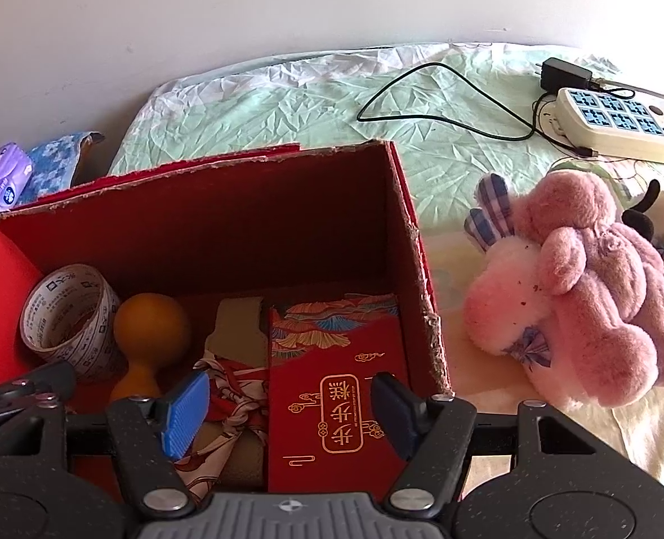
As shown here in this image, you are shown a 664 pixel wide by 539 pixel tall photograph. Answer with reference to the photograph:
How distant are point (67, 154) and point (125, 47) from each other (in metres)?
0.19

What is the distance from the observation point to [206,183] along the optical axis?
9.19 inches

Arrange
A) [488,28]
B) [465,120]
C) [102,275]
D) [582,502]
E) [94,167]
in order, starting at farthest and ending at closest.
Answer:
[94,167] > [488,28] > [465,120] > [102,275] > [582,502]

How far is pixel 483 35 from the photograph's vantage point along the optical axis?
0.53 metres

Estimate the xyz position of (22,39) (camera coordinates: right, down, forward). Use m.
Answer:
(-0.486, -0.378, 0.462)

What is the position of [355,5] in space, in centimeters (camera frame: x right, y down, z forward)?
(4.0, -36.6, 50.2)

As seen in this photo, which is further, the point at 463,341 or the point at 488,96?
the point at 488,96

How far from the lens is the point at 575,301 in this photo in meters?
0.19

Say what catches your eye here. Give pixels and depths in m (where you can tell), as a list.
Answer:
- black cable (428,112)
- patterned cloth (231,405): 0.232 m
- red packet (338,389): 0.228 m
- red cardboard box (411,225): 0.181 m
- orange gourd (149,335): 0.253 m
- power strip (614,127): 0.366 m

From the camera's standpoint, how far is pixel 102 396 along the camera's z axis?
0.885ft

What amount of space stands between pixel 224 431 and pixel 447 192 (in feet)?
0.91

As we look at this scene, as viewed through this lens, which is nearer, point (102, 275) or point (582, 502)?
point (582, 502)

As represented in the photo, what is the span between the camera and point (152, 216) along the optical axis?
25.0cm

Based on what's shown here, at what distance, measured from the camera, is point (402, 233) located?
0.646 ft

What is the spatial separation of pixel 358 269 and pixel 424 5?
1.433ft

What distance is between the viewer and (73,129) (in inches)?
24.28

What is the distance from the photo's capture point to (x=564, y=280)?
190mm

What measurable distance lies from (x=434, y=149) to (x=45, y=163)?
54.3cm
